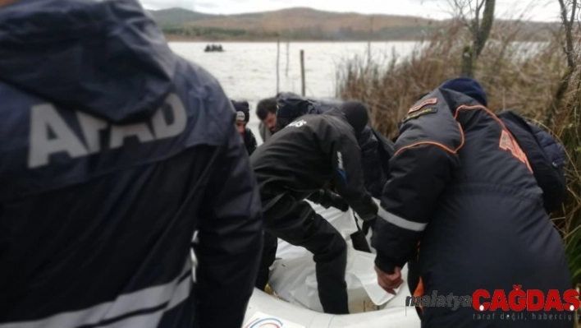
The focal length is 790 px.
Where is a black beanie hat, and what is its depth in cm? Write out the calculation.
Pixel: (467, 89)
Edge pixels: (446, 80), (487, 99)
Size in the image = √((487 − 446)² + (99 − 80)²) = 45 px
Physical size ≈ 20.9 cm
Distance = focal length × physical size ÷ size in the image = 790 × 20.9 ÷ 45 = 366.9 cm
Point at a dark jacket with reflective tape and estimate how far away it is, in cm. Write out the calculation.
Pixel: (314, 160)
Edge pixels: (257, 149), (362, 173)
Size in the image = √((362 − 257)² + (173 − 149)²) = 108 px
Physical size ≈ 64.6 cm
Distance = focal length × physical size ÷ size in the image = 790 × 64.6 ÷ 108 = 472.5 cm
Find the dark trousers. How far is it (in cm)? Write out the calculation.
Pixel: (311, 239)
Edge pixels: (267, 197), (348, 312)
Size in the image = √((348 − 267)² + (312 − 197)²) = 141 px
Physical size ≈ 83.5 cm
Distance = focal length × physical size ÷ size in the image = 790 × 83.5 ÷ 141 = 467.8 cm
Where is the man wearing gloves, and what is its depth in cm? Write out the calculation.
Pixel: (304, 177)
Edge pixels: (316, 115), (322, 307)
Size in the image = √((322 − 316)² + (307 − 115)²) = 192 px
Physical size ≈ 114.8 cm
Distance = focal length × physical size ÷ size in the image = 790 × 114.8 ÷ 192 = 472.4 cm
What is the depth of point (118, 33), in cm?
252.6
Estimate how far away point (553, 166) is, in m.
3.569
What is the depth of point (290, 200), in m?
4.718
